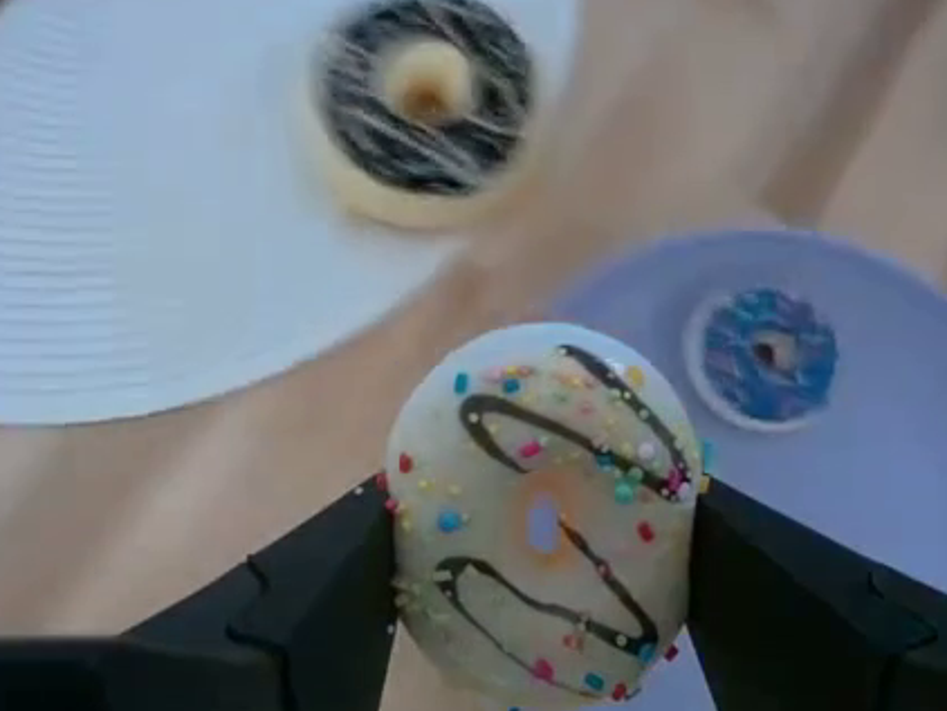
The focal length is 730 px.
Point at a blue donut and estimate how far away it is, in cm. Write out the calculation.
Position in the image: (764, 353)
Endpoints: (687, 357), (838, 357)
Apparent size = 838 - 687 = 151 px
Actual size ≈ 4.9 cm
Distance = focal length · actual size / apparent size = 730 · 4.9 / 151 = 23.7 cm
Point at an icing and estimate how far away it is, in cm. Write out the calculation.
Position in the image: (434, 160)
Endpoints: (319, 91), (532, 91)
Apparent size = 532 - 319 = 213 px
Actual size ≈ 6.8 cm
Distance = focal length · actual size / apparent size = 730 · 6.8 / 213 = 23.3 cm
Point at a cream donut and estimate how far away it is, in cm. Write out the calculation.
Position in the image: (544, 451)
Endpoints: (531, 326), (565, 708)
Apparent size = √((565 - 531)² + (708 - 326)²) = 384 px
Actual size ≈ 5.1 cm
Distance = focal length · actual size / apparent size = 730 · 5.1 / 384 = 9.7 cm
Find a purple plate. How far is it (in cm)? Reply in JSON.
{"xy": [927, 472], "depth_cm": 23.3}
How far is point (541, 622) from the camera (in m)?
0.092
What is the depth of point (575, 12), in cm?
27.6
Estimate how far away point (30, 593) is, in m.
0.215
